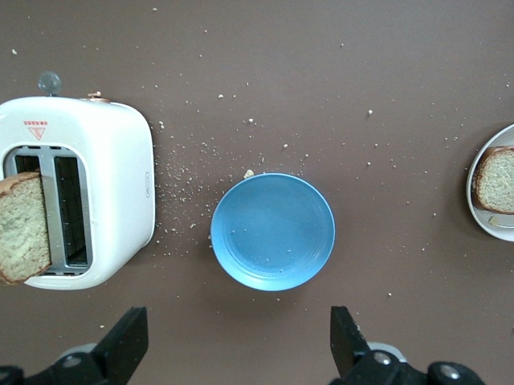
The toaster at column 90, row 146 within 40 centimeters of the fingers' ends?
Answer: yes
Could you work out how far sideways the hand has to go to line up with the blue plate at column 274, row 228? A rough figure will do.
Answer: right by 3 centimeters
How much space is there between your fingertips and the bread slice at column 24, row 233? A rough figure will do.
Answer: ~29 centimeters
How much reach is still needed along the approach axis to get level with the blue plate? A rough figure will do.
Answer: ~35 centimeters
